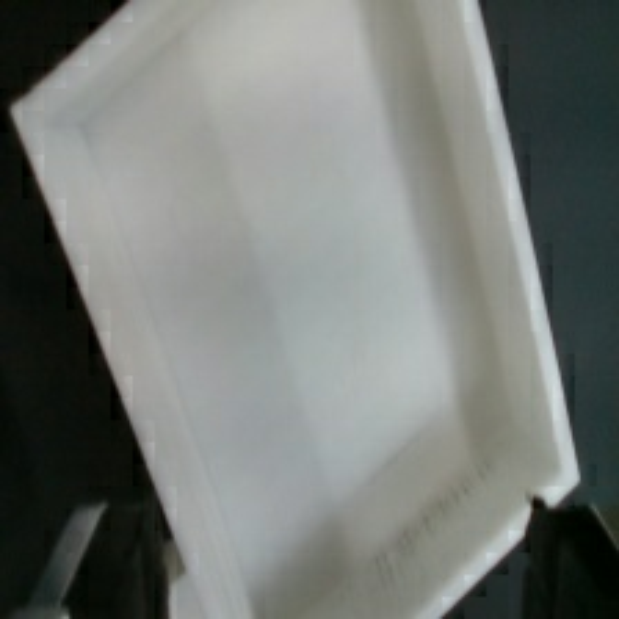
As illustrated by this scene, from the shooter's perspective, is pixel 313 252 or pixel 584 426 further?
pixel 584 426

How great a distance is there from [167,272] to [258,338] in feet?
0.144

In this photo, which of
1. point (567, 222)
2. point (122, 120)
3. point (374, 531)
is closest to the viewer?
point (122, 120)

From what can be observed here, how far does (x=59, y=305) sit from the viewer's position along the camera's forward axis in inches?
8.30

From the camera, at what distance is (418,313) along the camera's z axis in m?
0.211

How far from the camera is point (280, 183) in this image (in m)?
0.197

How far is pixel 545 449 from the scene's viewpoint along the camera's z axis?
186mm

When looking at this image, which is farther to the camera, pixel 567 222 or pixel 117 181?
pixel 567 222

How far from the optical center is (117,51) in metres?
0.174

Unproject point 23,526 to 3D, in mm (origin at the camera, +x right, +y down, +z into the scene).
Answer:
(-146, 63, 220)

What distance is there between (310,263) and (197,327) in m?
0.054

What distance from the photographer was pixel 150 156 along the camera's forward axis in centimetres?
19.0

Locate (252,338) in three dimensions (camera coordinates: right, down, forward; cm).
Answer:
(-2.9, 0.9, 20.3)

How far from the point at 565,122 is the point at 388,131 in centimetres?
11.1

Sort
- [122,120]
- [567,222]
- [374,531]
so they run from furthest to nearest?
[567,222], [374,531], [122,120]

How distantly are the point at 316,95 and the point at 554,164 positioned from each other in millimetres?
139

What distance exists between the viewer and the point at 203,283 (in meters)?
0.198

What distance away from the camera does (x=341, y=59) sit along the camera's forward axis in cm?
19.4

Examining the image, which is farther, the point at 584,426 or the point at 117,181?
the point at 584,426

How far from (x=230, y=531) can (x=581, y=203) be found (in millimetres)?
215

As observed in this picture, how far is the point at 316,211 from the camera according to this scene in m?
0.200

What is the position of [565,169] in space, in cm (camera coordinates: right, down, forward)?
(13.9, -4.2, 24.2)

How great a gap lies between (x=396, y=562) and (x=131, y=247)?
0.145 metres
